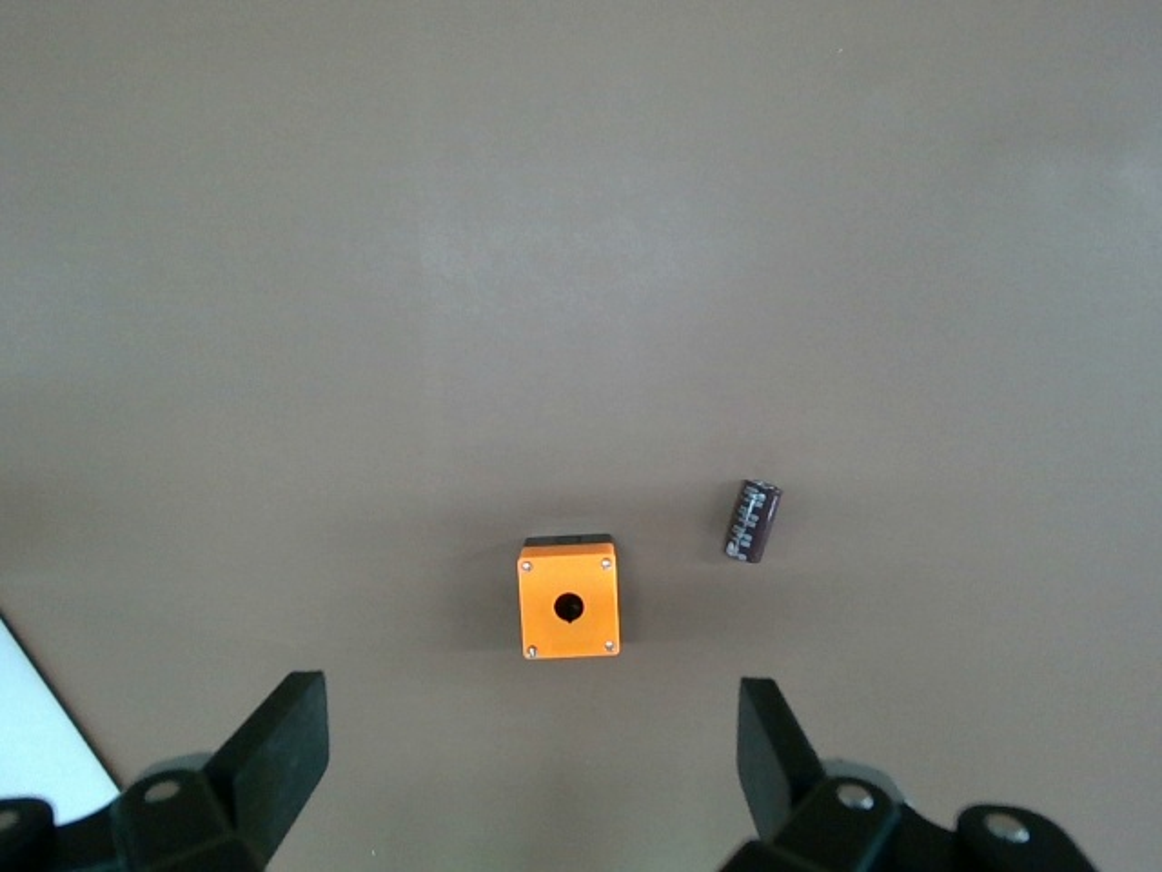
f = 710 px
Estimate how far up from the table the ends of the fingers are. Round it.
41 centimeters
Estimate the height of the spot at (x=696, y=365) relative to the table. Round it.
0 centimeters
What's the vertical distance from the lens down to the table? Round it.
56 centimeters
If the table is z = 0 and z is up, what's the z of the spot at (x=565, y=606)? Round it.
4 centimeters
